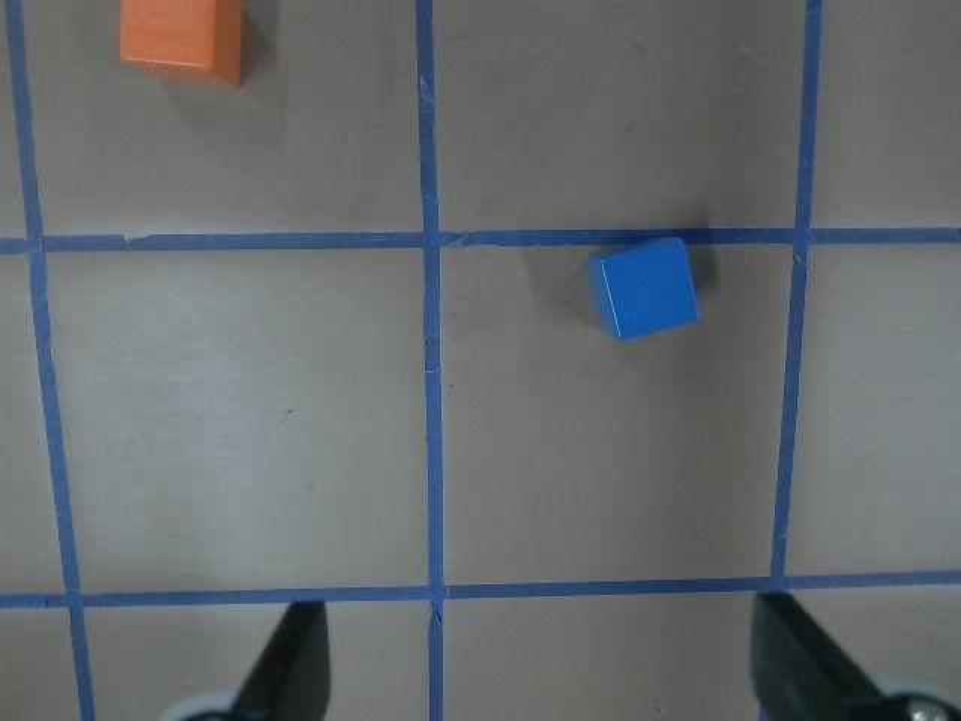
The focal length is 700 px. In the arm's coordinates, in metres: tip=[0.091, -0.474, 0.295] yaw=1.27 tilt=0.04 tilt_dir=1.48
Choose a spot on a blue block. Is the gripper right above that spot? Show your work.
Blue block: pixel (641, 284)
Where the gripper would land: (487, 401)
Error right in the image ~ 0.089 m
Error up in the image ~ 0.075 m
Image right, in the arm's axes = (cos(yaw), sin(yaw)) = (cos(1.27), sin(1.27)) = (0.296, 0.955)
Image up, in the arm's axes = (-sin(yaw), cos(yaw)) = (-0.955, 0.296)
Move = error right * image right + error up * image up = 0.089 * (0.296, 0.955) + 0.075 * (-0.955, 0.296) = (-0.045, 0.107) m
Target = tip + move = (0.091, -0.474) + (-0.045, 0.107) = (0.046, -0.367) m
Distance to move = sqrt((-0.045)**2 + 0.107**2) = 0.116 m
Lined up (within 0.02 m)? 0.116 >= 0.02, so no
